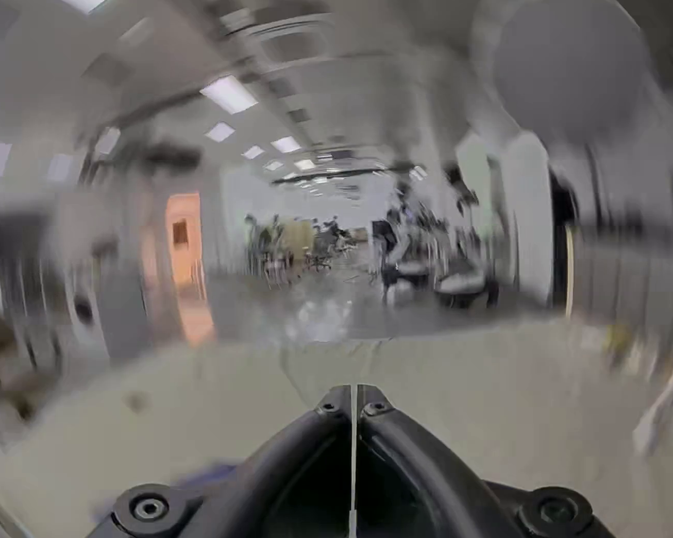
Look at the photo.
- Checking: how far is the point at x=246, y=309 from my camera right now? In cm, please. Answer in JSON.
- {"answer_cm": 407.0}
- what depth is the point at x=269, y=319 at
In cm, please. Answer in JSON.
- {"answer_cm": 357.8}
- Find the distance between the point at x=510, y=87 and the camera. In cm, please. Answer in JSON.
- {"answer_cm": 101.6}
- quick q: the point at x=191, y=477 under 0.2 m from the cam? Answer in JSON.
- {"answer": false}
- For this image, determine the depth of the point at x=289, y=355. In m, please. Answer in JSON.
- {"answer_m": 1.153}
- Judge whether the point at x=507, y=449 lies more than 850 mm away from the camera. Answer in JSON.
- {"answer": false}
